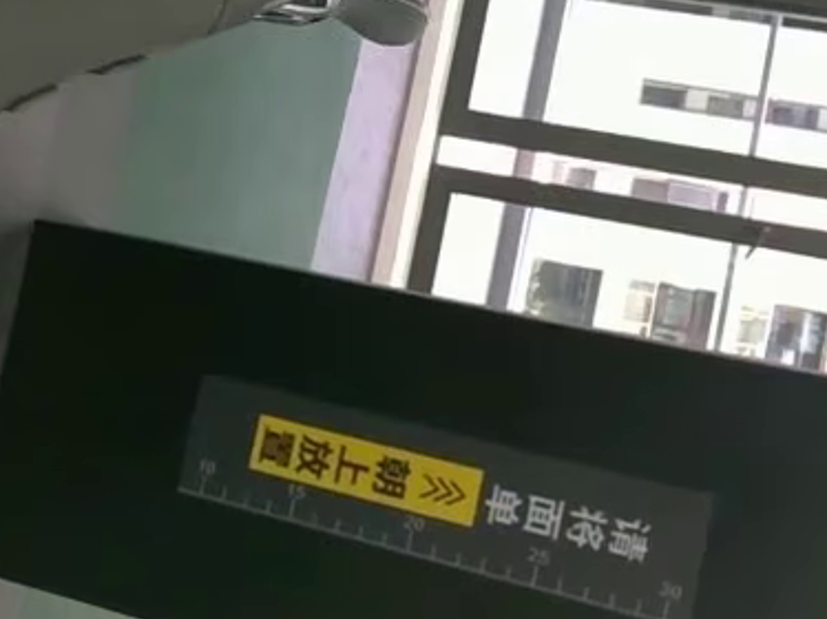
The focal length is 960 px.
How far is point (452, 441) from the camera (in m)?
0.361
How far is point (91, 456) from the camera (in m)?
0.391
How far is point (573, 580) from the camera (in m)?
0.344
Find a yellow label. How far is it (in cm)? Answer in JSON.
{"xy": [377, 474], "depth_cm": 36.4}
